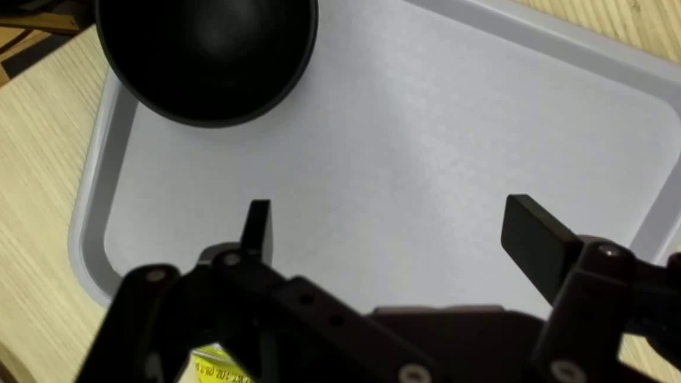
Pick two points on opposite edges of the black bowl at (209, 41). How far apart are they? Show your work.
True span ≈ 11.7 cm
Opposite edges: (101, 43), (313, 43)
Apparent span = 313 - 101 = 212 px
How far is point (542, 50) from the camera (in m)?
0.291
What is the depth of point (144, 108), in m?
0.309
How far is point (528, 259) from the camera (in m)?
0.141
